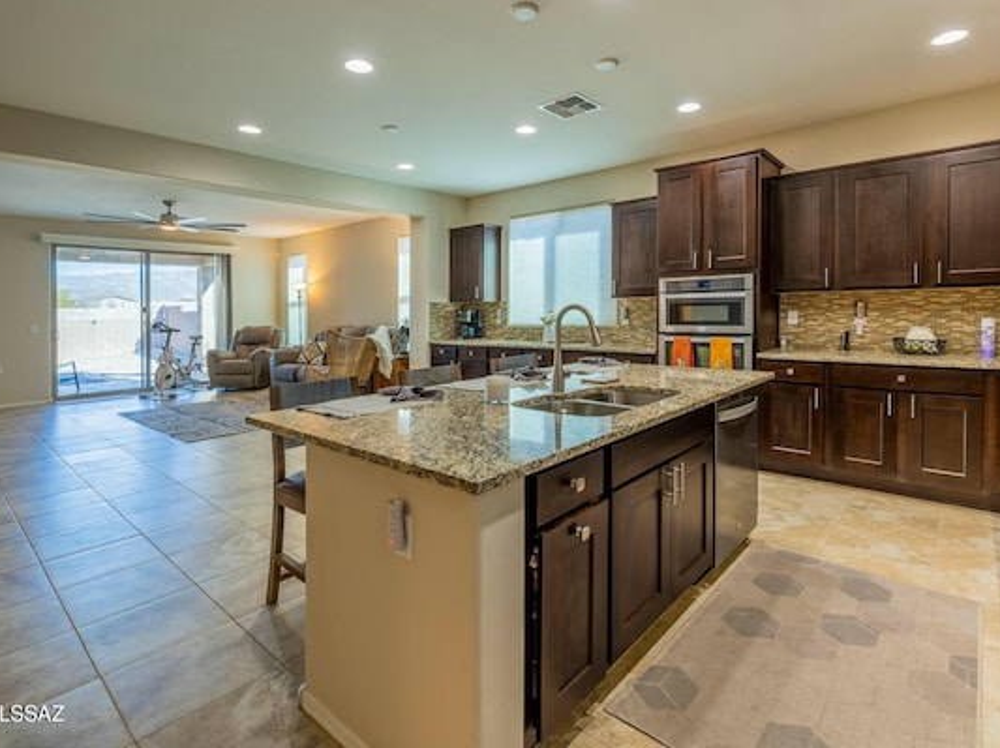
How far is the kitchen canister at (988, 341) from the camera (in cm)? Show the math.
Edges: (987, 317), (987, 360)
True size ≈ 29.4 cm
Size in the image = 360 - 317 = 43 px
Focal length ≈ 570 px
Distance = focal length · true size / size in the image = 570 · 29.4 / 43 = 389.7 cm
